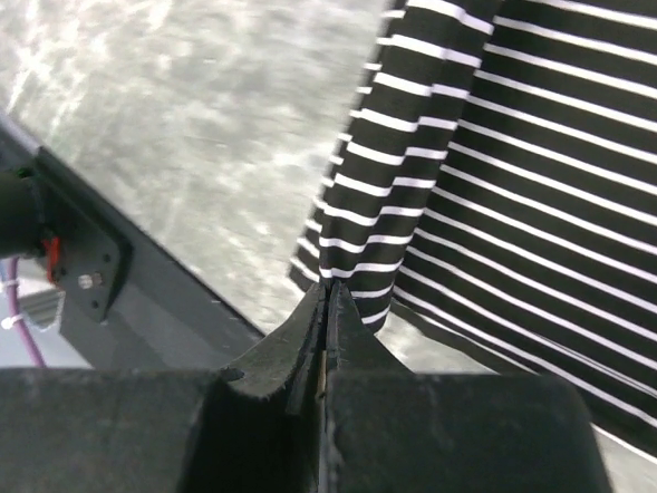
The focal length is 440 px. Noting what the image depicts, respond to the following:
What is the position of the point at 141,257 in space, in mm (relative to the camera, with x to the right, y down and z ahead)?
(-123, 7, 293)

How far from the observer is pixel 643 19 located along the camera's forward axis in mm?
134

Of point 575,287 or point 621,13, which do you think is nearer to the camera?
point 621,13

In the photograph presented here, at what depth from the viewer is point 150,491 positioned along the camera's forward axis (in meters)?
0.029

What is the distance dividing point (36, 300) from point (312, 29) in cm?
32.1

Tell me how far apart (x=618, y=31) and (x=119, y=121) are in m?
0.269

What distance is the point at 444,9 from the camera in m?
0.135

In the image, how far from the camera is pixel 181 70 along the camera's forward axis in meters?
0.246

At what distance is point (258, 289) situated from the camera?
24.8 centimetres

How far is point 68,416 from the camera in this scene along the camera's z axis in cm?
3.3

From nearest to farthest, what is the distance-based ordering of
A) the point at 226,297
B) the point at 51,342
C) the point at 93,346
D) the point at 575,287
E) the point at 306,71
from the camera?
the point at 575,287 → the point at 306,71 → the point at 226,297 → the point at 93,346 → the point at 51,342

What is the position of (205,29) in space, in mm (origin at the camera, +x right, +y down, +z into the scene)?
(-65, -115, 232)

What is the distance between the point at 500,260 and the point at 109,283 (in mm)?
252

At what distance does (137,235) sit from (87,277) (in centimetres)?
5.0

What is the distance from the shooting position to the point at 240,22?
0.220 m

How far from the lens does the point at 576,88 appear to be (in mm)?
147

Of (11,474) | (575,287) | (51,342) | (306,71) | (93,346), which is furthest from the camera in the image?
(51,342)

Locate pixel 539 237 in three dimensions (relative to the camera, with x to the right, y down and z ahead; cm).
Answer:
(8.0, -0.4, 16.3)

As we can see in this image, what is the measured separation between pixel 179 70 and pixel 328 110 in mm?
101

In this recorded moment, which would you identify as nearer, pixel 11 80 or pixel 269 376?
pixel 269 376

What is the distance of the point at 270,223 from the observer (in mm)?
235

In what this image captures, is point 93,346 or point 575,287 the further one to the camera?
point 93,346

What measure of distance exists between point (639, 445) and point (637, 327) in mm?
47
